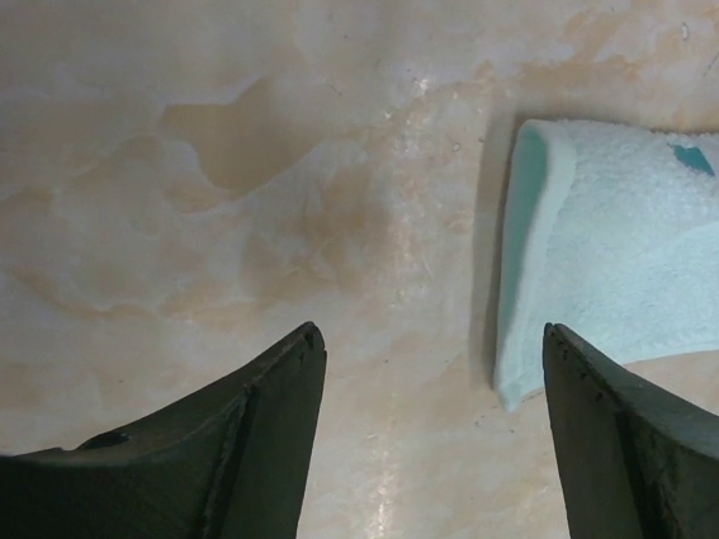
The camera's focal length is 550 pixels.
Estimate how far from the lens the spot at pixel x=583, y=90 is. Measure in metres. Approximately 0.187 metres
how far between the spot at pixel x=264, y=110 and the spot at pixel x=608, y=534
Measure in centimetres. Approximately 13.4 centimetres
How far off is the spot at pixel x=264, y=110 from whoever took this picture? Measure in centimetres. Approximately 16.0 centimetres
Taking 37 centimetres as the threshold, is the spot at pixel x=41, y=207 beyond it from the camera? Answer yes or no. No
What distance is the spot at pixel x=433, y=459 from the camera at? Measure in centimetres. Approximately 23.1 centimetres
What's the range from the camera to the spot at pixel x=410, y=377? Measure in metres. Approximately 0.211 metres
